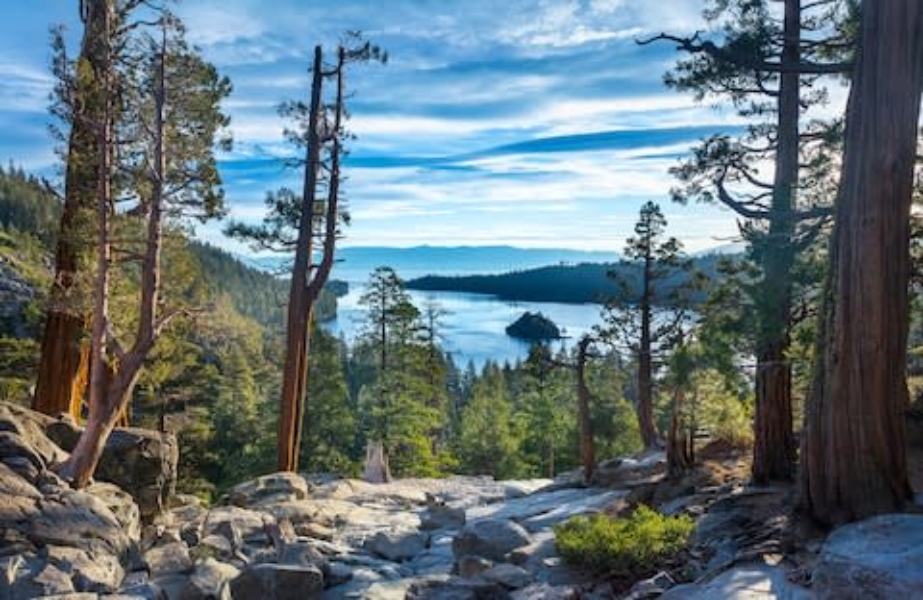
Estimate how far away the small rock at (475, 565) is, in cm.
744.5
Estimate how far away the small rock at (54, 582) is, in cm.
616.6
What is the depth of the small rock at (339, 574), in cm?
755.1
